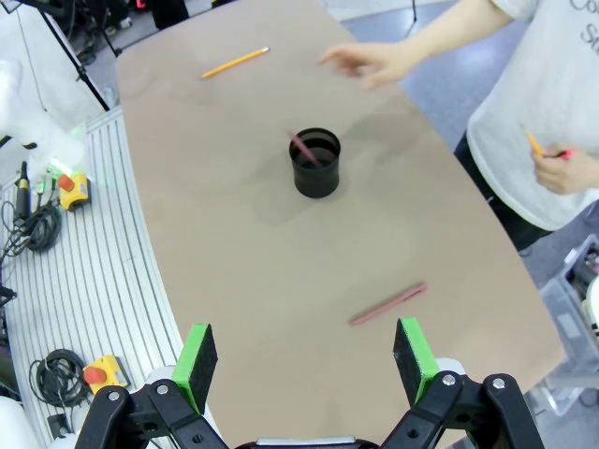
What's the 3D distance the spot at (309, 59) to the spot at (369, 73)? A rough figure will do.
15cm
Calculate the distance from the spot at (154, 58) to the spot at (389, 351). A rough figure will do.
90cm
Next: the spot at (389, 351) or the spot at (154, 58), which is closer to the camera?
The spot at (389, 351)
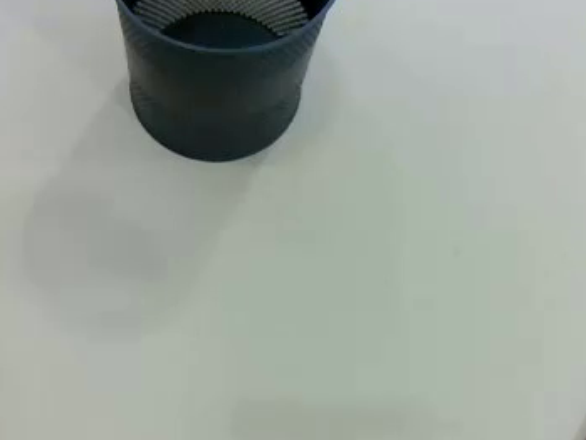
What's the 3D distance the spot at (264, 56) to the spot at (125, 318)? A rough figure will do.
13cm
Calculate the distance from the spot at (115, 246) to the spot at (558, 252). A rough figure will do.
22cm
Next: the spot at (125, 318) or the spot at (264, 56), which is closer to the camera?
The spot at (264, 56)
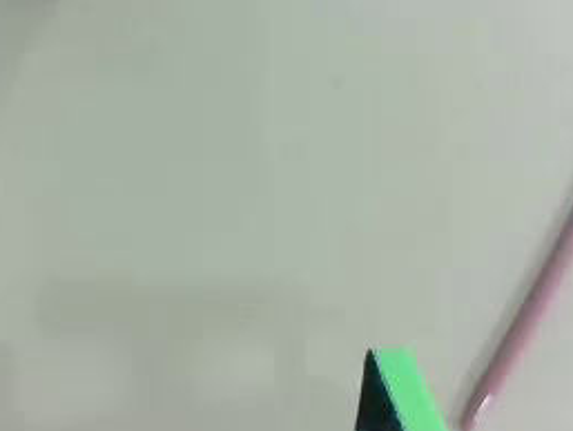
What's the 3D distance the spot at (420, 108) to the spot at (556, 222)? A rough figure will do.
8cm
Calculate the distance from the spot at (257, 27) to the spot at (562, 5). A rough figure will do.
14cm
